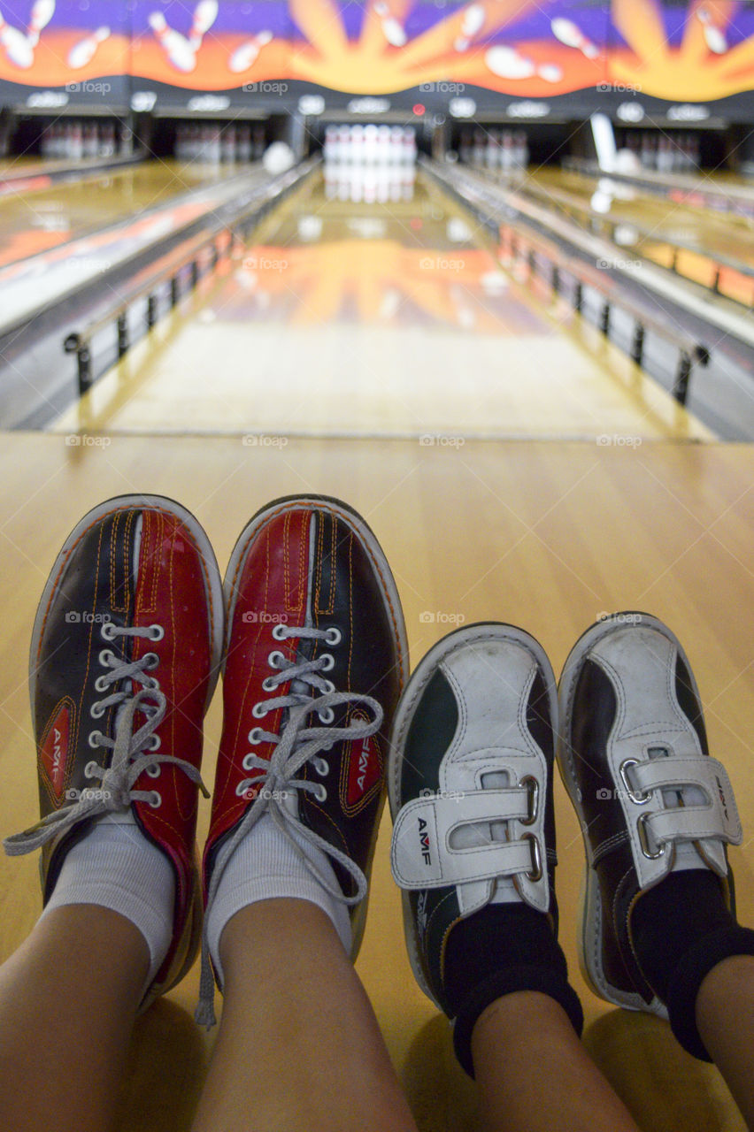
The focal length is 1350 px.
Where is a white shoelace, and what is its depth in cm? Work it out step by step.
Location: (287, 771)
Edges: (209, 1026), (331, 631)
Apparent size = sqrt((331 - 209)^2 + (1026 - 631)^2) = 413 px
Physical size ≈ 20.2 cm
Distance from the camera = focal length * physical size / apparent size = 1350 * 20.2 / 413 = 66.0 cm
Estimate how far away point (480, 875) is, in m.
0.609
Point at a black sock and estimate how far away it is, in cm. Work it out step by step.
Location: (503, 967)
Edges: (450, 1010), (550, 929)
Apparent size = sqrt((550 - 450)^2 + (1010 - 929)^2) = 129 px
Physical size ≈ 5.6 cm
Distance from the camera = focal length * physical size / apparent size = 1350 * 5.6 / 129 = 58.6 cm
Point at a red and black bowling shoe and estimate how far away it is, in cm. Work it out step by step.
Location: (306, 691)
Edges: (206, 1021), (319, 496)
Apparent size = sqrt((319 - 206)^2 + (1021 - 496)^2) = 537 px
Physical size ≈ 28.1 cm
Distance from the camera = focal length * physical size / apparent size = 1350 * 28.1 / 537 = 70.6 cm
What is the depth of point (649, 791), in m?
0.640
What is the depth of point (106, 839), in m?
0.618
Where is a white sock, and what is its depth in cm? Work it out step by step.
Location: (121, 881)
Edges: (85, 837), (169, 944)
Apparent size = sqrt((169 - 85)^2 + (944 - 837)^2) = 136 px
Physical size ≈ 6.0 cm
Distance from the camera = focal length * physical size / apparent size = 1350 * 6.0 / 136 = 59.6 cm
